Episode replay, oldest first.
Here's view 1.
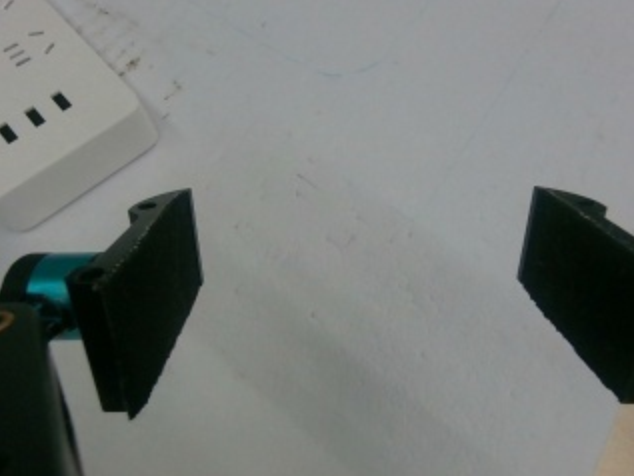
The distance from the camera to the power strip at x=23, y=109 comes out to twenty-one centimetres.
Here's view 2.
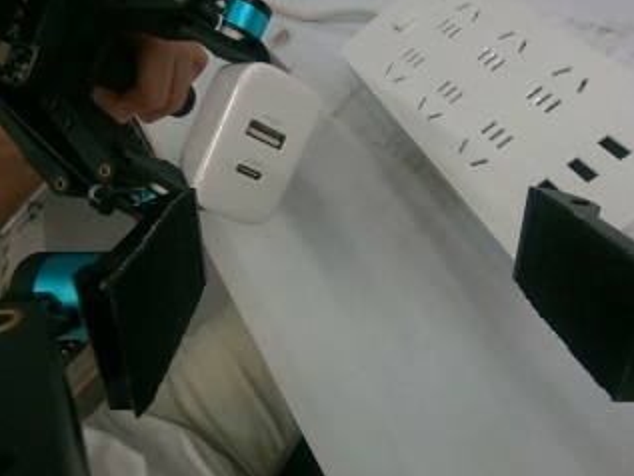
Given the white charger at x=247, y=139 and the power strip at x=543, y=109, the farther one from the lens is the power strip.
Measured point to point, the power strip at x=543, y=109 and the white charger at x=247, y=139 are fourteen centimetres apart.
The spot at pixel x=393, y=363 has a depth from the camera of twenty-one centimetres.
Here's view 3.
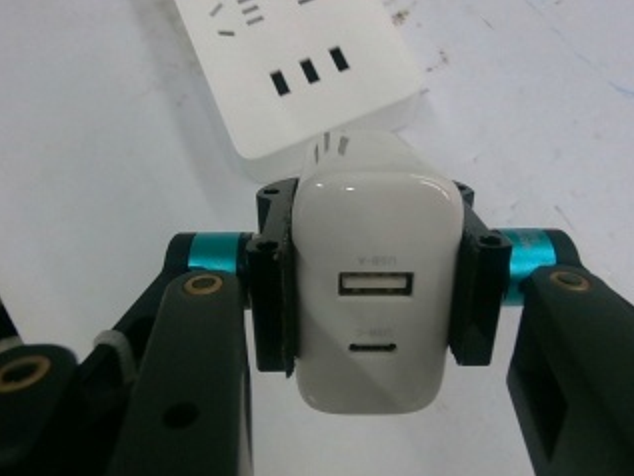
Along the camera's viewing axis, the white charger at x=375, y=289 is nine centimetres out.
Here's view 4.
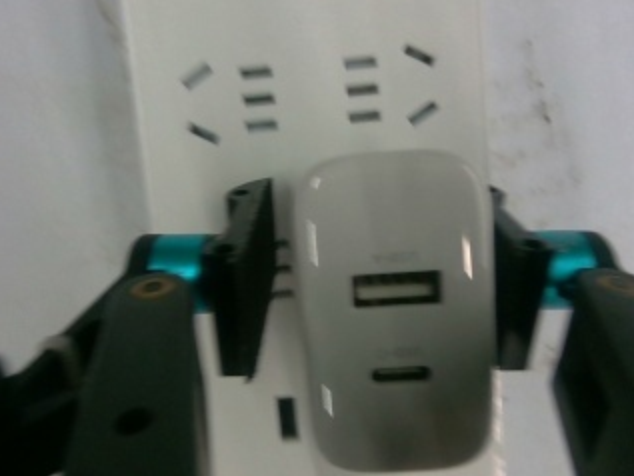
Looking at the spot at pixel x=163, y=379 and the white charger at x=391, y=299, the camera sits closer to the spot at pixel x=163, y=379.
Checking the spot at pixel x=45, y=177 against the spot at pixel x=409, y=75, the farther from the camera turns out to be the spot at pixel x=45, y=177.
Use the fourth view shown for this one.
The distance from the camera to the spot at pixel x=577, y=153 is thirteen centimetres.
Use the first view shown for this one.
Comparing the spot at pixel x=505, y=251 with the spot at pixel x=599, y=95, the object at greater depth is the spot at pixel x=599, y=95.
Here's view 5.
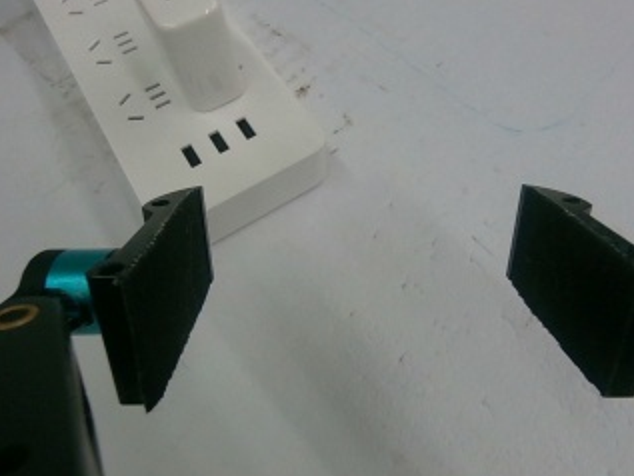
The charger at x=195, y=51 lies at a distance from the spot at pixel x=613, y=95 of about twenty-three centimetres.
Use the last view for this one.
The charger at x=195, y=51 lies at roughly eighteen centimetres from the camera.
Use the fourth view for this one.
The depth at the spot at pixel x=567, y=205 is fourteen centimetres.
